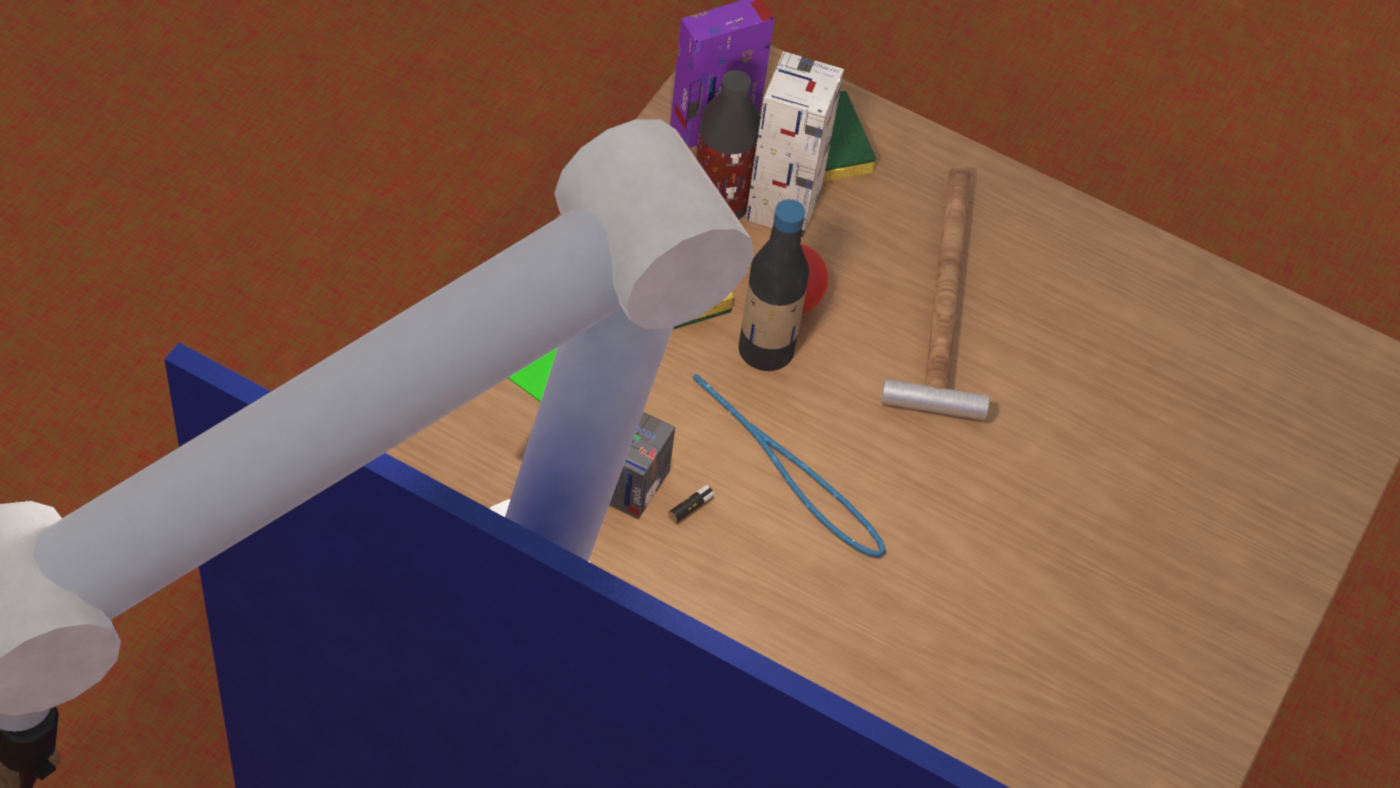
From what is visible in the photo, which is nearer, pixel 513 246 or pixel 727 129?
pixel 513 246

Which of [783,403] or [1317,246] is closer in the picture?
[783,403]

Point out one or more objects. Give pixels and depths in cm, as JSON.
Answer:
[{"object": "battery", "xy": [691, 503], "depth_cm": 249.8}, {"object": "hammer", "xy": [943, 320], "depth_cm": 264.2}]

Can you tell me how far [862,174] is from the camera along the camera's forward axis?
278.1 centimetres

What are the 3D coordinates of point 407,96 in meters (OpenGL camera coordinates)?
(-0.438, 0.446, -3.712)

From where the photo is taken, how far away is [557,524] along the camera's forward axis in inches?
83.58

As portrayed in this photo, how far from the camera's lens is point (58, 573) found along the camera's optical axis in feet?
6.03

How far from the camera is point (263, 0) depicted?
12.467ft

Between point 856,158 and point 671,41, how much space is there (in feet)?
3.66

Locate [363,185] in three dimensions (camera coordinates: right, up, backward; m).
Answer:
(-0.490, 0.303, -3.608)

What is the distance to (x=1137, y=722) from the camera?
2411mm

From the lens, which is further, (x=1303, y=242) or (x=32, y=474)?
(x=1303, y=242)

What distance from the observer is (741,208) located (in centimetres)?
271.7

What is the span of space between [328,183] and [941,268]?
1230 millimetres

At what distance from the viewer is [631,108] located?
373.4 cm

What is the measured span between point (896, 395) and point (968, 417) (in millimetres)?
80

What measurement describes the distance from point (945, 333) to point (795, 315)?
0.601 feet

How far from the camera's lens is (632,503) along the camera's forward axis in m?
2.48
